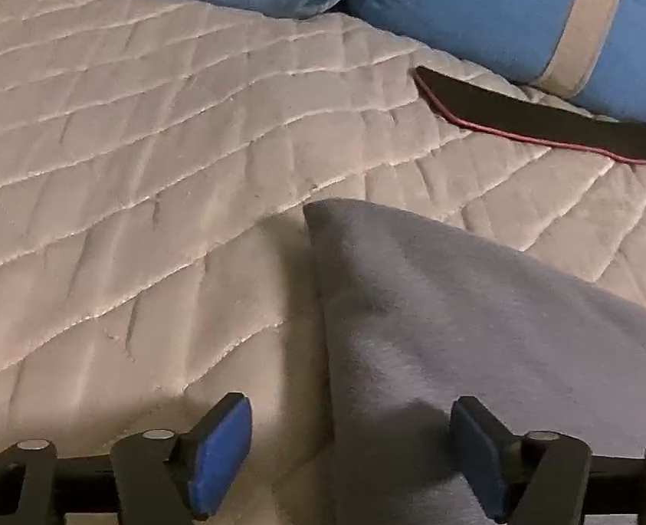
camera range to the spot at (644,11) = 42.1cm.
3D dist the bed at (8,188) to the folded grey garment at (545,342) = 22.2cm.
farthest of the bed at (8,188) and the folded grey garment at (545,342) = The bed.
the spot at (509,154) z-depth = 38.0cm.
